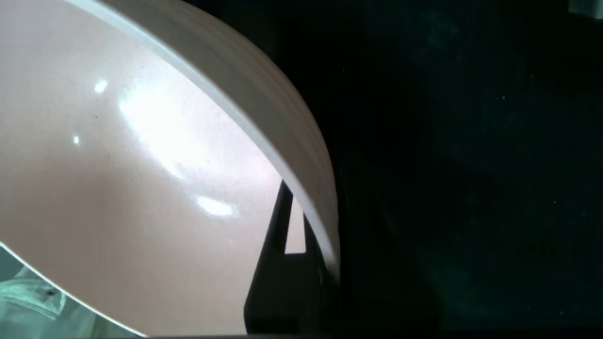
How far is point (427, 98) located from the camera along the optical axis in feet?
0.377

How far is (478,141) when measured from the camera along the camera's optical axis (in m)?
0.118

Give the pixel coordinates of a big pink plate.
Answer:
[140, 179]

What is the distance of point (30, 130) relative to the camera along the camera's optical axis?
14.3 cm

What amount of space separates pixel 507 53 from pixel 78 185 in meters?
0.201

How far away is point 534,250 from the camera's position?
139 millimetres

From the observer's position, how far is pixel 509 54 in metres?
0.099

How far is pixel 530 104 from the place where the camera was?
0.346ft

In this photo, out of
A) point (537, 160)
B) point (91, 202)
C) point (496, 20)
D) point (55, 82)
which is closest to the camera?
point (496, 20)

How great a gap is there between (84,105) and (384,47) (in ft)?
0.462

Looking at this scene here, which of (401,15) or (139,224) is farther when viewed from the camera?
(139,224)

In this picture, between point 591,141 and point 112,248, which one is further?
point 112,248

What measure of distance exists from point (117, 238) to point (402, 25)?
17.4 cm

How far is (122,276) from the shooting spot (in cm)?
16.4

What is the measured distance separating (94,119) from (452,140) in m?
0.168

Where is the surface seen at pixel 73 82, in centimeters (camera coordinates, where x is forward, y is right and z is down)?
(13.9, -10.2, -4.0)

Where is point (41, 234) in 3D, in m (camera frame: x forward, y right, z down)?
(0.152, -0.127, 0.033)

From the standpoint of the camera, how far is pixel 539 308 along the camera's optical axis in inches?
6.14
